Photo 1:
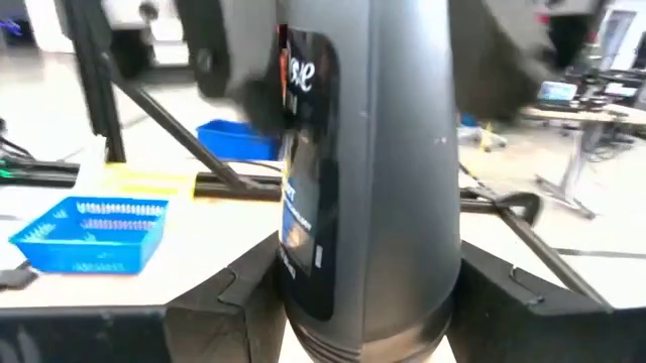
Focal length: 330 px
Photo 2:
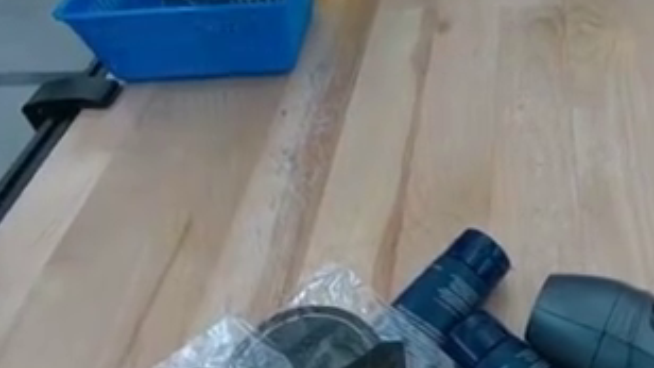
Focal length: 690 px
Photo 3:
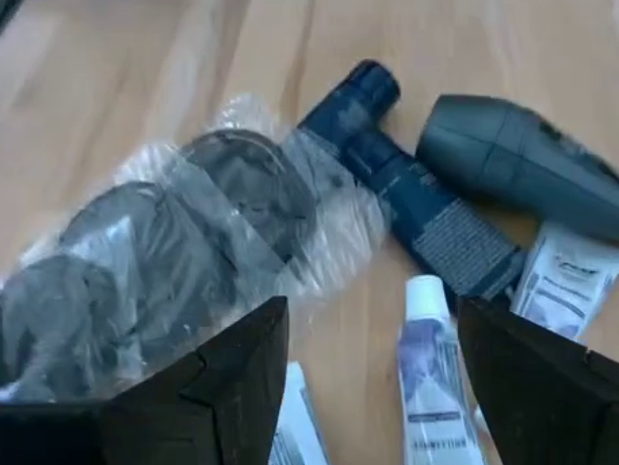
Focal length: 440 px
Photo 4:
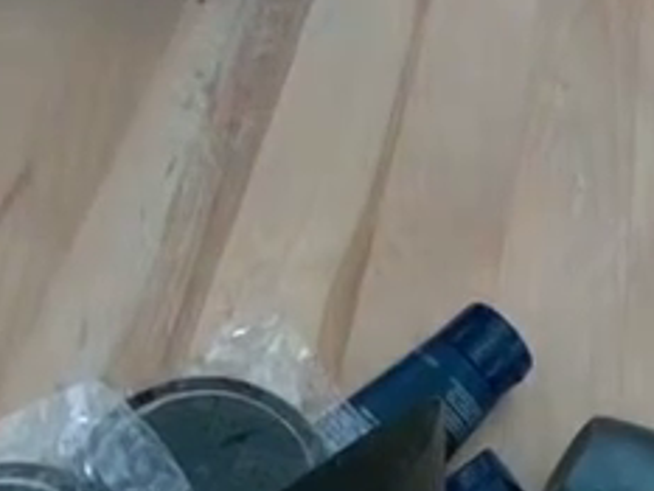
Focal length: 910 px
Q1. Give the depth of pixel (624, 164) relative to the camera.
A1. 350 millimetres

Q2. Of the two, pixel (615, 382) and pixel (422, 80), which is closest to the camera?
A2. pixel (615, 382)

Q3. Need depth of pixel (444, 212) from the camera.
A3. 332 millimetres

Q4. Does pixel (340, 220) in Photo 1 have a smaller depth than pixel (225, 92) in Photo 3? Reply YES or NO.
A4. YES

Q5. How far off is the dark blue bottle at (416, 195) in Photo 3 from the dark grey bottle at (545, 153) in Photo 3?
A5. 53 millimetres

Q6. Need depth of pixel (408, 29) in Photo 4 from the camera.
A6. 383 millimetres

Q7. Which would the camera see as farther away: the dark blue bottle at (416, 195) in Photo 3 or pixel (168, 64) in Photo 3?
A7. pixel (168, 64) in Photo 3

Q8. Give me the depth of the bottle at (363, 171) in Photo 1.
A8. 62 millimetres

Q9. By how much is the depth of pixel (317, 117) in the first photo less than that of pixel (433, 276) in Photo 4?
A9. 252 millimetres

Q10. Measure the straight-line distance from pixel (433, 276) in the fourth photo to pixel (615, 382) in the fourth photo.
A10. 73 millimetres

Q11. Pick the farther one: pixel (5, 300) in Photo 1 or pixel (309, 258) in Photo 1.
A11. pixel (5, 300) in Photo 1

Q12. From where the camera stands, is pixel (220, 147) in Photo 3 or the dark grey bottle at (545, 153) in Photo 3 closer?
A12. the dark grey bottle at (545, 153) in Photo 3

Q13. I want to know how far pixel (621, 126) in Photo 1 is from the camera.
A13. 2153 millimetres

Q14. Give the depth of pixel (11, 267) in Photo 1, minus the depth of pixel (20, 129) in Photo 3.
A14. 127 millimetres

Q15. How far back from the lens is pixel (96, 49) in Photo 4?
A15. 366 millimetres

